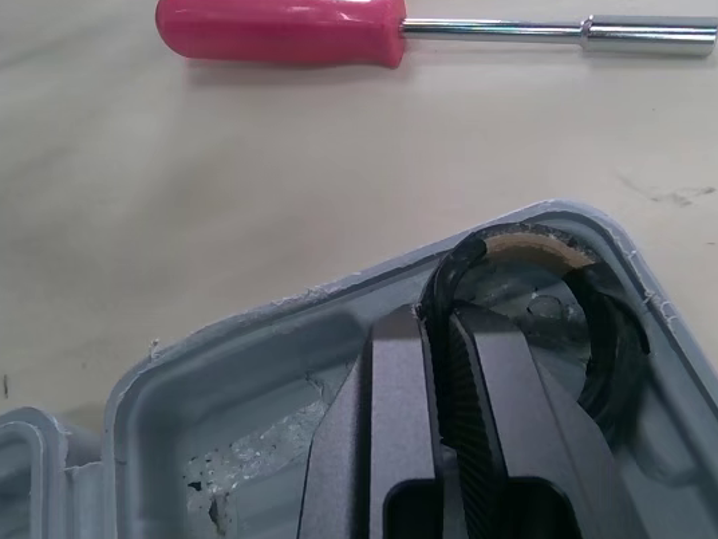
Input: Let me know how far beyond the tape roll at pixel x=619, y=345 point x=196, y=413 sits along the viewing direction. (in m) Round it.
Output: The depth gap between the tape roll at pixel x=619, y=345 and the farther point x=196, y=413 is 0.03 metres.
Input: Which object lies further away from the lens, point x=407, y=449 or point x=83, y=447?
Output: From the camera's viewpoint, the farther of point x=407, y=449 and point x=83, y=447 is point x=83, y=447.
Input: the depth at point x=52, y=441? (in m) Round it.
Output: From where the picture was taken, point x=52, y=441 is about 0.12 metres away.
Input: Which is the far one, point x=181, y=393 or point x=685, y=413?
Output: Between point x=685, y=413 and point x=181, y=393, the one that lies farther from the camera is point x=181, y=393.
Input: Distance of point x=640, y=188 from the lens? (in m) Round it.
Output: From the viewpoint of this photo, point x=640, y=188 is 0.13 metres away.
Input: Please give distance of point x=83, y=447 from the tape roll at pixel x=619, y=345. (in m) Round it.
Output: A string stretched from point x=83, y=447 to the tape roll at pixel x=619, y=345 would measure 0.12 metres.
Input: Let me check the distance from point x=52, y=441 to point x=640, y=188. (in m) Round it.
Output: The straight-line distance between point x=52, y=441 and point x=640, y=188 is 0.15 metres.
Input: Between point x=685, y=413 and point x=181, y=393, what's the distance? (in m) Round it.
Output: The actual distance between point x=685, y=413 and point x=181, y=393 is close to 0.10 metres.
